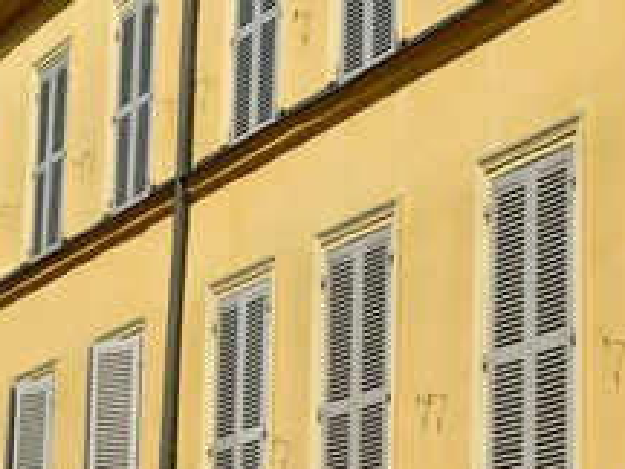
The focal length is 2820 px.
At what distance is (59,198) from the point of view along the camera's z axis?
25318mm

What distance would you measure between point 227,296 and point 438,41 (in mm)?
3808

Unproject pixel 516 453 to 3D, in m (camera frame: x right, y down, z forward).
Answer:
(1.18, 1.26, 16.40)

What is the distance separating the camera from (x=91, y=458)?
2337 centimetres

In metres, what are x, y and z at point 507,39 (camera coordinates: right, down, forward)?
(1.20, -1.20, 17.30)

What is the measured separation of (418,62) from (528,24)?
1.50m

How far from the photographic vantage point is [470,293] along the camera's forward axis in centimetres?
1726

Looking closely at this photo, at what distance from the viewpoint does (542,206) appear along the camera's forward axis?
16.5 m

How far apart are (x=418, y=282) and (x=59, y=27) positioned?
28.5 ft

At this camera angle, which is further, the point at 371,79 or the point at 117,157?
the point at 117,157

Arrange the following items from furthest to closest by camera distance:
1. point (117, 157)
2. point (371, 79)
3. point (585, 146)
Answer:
point (117, 157)
point (371, 79)
point (585, 146)

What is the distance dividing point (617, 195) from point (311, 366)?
14.1 ft

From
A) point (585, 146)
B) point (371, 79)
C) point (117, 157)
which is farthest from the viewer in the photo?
point (117, 157)

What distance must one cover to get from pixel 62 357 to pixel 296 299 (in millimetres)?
5258

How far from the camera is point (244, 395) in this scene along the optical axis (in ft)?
67.1

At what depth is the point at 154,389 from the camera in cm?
2239

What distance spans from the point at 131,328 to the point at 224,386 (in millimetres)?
2348

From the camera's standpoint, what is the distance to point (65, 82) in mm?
25572

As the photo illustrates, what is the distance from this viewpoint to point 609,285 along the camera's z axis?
51.1ft

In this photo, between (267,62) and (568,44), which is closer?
(568,44)

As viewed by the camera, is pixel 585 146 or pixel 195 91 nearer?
pixel 585 146

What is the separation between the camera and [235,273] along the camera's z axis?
2101 cm

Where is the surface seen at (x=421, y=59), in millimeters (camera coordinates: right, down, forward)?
(707, -1139, 18367)
